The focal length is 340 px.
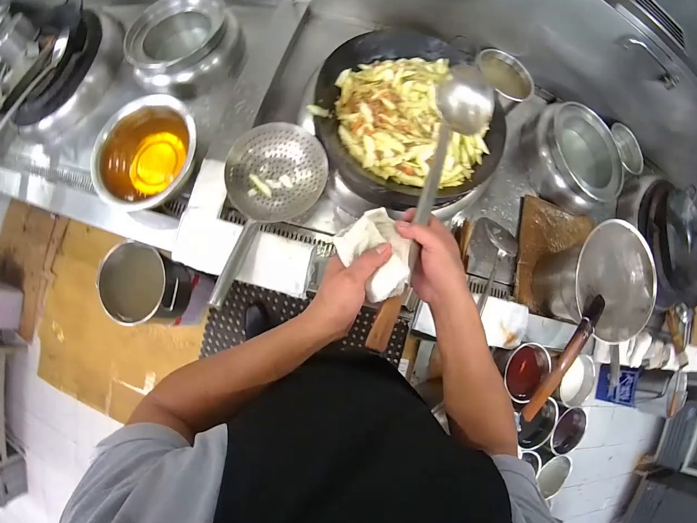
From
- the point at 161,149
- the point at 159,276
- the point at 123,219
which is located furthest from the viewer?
the point at 159,276

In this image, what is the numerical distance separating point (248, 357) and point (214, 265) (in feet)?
1.28

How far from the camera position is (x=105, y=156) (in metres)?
0.67

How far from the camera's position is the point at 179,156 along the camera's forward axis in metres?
0.78

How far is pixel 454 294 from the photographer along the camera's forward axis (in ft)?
1.41

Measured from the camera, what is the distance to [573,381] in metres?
0.78

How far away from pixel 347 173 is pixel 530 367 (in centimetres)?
69.5

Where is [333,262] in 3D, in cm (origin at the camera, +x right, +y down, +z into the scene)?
(-1.9, 0.1, 43.6)

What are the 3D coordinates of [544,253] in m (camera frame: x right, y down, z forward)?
(0.587, -0.019, 0.900)

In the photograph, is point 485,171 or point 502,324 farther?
point 502,324

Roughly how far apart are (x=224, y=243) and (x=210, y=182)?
153 millimetres

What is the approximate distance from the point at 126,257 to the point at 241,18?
856 millimetres

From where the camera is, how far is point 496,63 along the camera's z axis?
857 mm

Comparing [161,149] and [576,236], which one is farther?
[576,236]

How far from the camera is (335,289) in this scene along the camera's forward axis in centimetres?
40.4

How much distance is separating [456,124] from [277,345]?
46.5cm

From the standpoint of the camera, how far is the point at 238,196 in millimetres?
743

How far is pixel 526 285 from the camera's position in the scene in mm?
882

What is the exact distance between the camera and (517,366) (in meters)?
0.80

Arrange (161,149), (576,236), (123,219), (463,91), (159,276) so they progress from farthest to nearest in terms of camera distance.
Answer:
1. (159,276)
2. (576,236)
3. (161,149)
4. (123,219)
5. (463,91)

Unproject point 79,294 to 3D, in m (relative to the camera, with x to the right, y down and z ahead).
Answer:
(-1.372, 0.181, 1.342)

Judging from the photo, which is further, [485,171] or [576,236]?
[576,236]

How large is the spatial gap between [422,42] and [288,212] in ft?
1.92
